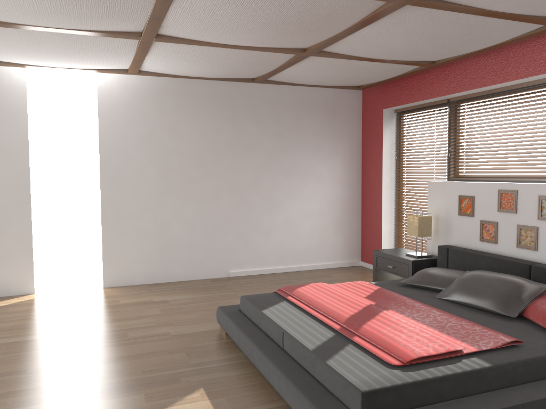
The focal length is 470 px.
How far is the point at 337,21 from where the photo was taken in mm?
3299

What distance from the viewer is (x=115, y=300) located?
15.9 feet

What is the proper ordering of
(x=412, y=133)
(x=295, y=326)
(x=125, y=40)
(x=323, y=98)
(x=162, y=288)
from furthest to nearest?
(x=323, y=98), (x=412, y=133), (x=162, y=288), (x=125, y=40), (x=295, y=326)

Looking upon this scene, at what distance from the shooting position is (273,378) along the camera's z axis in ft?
8.95

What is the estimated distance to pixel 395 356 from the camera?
8.09 ft

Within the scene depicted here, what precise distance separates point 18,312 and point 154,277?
1.53 m

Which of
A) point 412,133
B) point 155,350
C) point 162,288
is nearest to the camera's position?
point 155,350

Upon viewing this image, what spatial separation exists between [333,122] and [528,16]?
127 inches

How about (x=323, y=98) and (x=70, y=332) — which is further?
(x=323, y=98)

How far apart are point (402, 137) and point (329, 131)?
0.97 meters

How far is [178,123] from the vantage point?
18.3 feet

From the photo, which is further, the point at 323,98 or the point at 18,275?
the point at 323,98

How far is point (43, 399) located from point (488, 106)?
4545mm

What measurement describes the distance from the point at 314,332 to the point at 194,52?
261 centimetres

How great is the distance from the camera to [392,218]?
616 cm

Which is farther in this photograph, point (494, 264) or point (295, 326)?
point (494, 264)

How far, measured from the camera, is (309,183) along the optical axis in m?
6.26

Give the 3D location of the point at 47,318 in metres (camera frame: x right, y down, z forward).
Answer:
(-2.03, 1.03, 4.26)

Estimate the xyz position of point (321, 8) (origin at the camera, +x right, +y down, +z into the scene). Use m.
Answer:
(0.31, -1.26, 3.03)

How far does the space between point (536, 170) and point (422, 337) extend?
242cm

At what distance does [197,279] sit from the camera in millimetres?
5776

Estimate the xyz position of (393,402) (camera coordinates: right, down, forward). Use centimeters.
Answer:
(56, 92, 219)

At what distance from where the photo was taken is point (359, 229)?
6574 mm
